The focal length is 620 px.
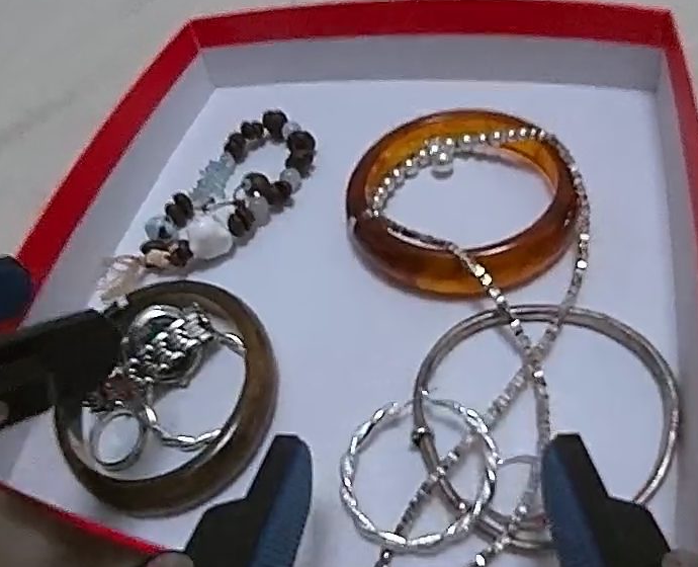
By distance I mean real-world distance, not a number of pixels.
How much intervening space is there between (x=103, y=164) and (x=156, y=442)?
4.27 inches

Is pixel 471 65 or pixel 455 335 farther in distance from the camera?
pixel 471 65

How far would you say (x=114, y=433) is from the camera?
0.18m

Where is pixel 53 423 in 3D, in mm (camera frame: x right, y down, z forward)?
(-99, 45, 186)

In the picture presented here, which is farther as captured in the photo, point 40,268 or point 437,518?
point 40,268

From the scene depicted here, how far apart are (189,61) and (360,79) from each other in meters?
0.08

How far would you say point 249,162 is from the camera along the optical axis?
239 millimetres

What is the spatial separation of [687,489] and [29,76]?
0.41 metres

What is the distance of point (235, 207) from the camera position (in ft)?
0.69

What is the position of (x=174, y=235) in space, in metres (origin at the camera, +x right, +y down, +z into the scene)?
(-0.064, -0.017, 0.220)

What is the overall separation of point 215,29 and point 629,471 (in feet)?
0.77

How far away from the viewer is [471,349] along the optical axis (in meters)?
0.17

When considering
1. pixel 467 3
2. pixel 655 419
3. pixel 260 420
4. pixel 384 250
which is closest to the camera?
pixel 655 419

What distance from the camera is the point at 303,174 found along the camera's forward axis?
0.742 feet

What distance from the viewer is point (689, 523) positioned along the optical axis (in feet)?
0.38

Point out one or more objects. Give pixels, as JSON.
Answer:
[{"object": "silver chain", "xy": [536, 353]}]

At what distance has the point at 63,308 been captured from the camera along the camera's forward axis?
204 mm

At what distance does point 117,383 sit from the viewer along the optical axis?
18.5 centimetres
